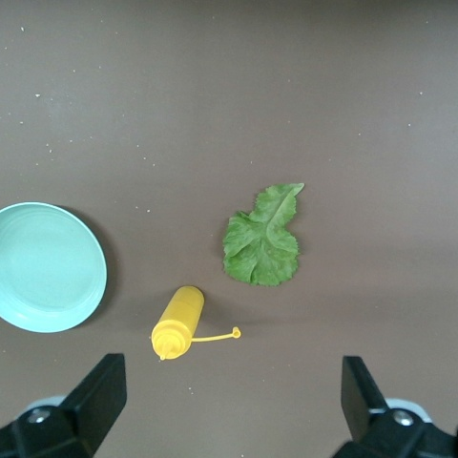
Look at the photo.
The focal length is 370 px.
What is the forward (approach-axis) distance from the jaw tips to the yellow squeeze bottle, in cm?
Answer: About 25.6 cm
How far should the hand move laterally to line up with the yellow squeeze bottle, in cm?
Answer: 8.9 cm left
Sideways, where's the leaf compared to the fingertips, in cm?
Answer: 1.3 cm right
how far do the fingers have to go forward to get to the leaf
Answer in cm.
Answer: About 38.9 cm
